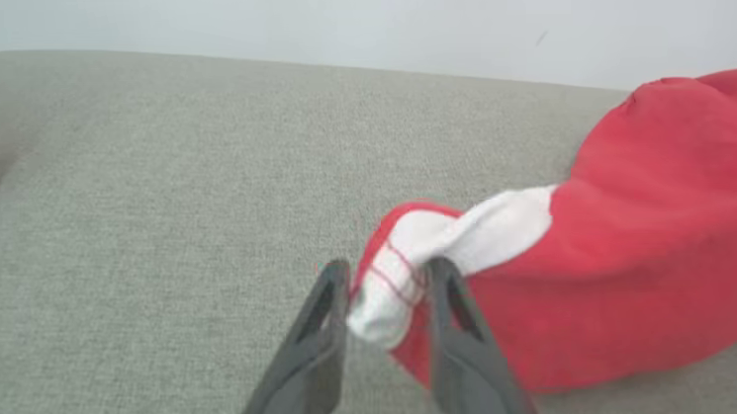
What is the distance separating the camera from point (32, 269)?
7.58 inches

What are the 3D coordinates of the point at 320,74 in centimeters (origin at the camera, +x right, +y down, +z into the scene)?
(-3.8, -10.2, 38.2)

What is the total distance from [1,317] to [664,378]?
254 millimetres

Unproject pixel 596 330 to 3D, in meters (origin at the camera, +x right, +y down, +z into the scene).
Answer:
(0.068, 0.037, 0.137)

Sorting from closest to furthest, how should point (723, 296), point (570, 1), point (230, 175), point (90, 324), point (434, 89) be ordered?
point (723, 296) → point (90, 324) → point (230, 175) → point (434, 89) → point (570, 1)

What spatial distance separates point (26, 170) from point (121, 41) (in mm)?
367

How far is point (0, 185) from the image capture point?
0.235 meters

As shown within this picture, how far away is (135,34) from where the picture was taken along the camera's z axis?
0.554 m

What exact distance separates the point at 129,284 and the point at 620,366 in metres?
0.185

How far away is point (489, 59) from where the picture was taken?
0.597 meters

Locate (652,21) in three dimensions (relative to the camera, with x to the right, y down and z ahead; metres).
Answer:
(0.341, -0.224, 0.583)

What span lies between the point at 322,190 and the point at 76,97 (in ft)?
0.634

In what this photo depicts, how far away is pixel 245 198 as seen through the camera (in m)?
0.237

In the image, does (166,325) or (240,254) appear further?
(240,254)

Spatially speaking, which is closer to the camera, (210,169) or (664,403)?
(664,403)

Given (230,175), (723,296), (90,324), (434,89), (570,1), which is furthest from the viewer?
(570,1)

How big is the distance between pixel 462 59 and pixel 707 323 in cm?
49.5

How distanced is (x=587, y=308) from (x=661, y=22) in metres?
0.594

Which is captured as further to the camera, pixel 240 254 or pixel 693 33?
pixel 693 33

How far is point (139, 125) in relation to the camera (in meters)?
0.289

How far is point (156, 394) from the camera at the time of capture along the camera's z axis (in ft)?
0.509

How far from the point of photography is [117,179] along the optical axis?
9.55 inches

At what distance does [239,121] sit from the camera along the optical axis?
301 mm
